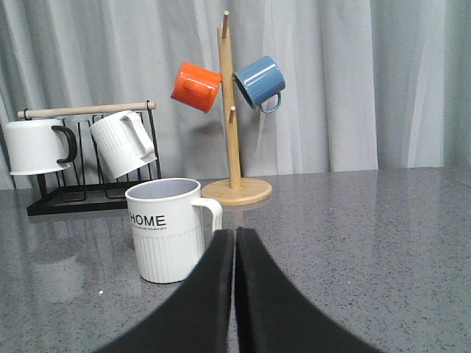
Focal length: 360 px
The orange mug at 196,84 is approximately 74 mm in width.
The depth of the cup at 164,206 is 369 mm.
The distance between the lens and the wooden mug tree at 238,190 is 659 mm.
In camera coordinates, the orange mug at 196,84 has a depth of 626 mm.
